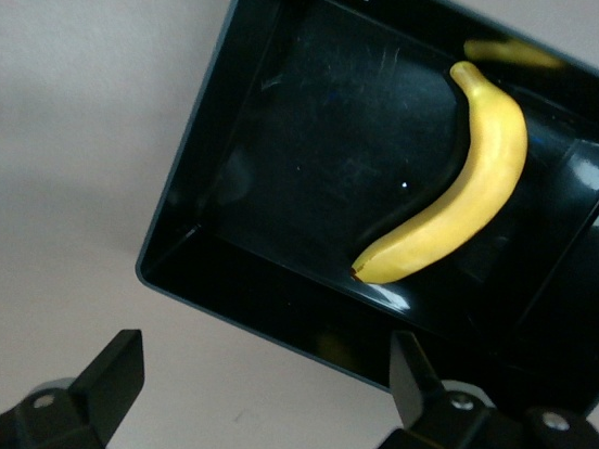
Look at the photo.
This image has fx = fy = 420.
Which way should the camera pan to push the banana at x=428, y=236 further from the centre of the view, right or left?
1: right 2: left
2
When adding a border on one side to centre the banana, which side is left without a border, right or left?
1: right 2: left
2
